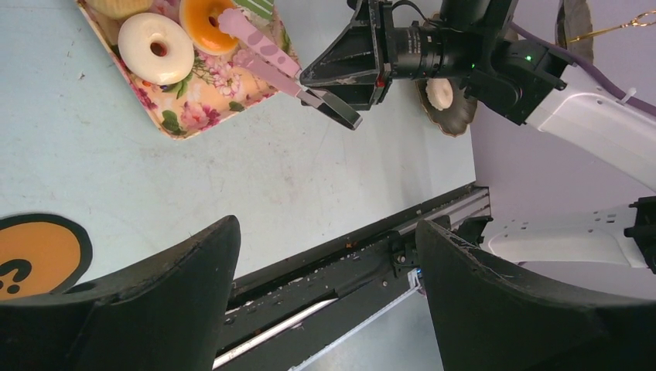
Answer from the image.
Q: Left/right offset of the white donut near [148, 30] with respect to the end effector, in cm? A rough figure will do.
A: Left by 17 centimeters
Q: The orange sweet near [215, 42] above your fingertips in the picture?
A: Yes
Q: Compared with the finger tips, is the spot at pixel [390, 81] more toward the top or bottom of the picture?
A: Top
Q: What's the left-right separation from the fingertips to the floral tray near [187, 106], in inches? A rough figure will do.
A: Left by 6 inches
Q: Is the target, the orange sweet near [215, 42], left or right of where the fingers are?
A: Left
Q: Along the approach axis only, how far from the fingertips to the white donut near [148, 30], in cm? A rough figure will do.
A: 24 centimeters
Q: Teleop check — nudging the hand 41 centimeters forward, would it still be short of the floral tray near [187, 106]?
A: No
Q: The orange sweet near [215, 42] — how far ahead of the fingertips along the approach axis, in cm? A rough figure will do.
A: 27 centimeters
